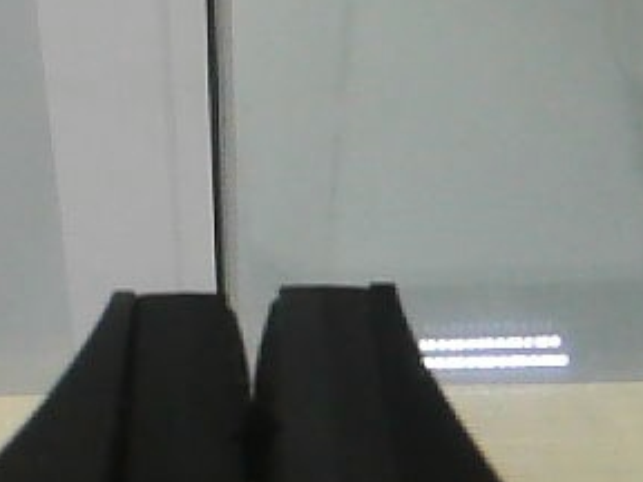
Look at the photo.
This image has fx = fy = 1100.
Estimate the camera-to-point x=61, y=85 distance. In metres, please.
0.533 m.
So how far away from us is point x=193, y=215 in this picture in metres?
0.579 m.
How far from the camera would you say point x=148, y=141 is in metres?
0.553 m.
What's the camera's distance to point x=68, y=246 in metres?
0.588 m.
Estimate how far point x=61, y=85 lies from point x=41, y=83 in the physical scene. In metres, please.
0.044 m.
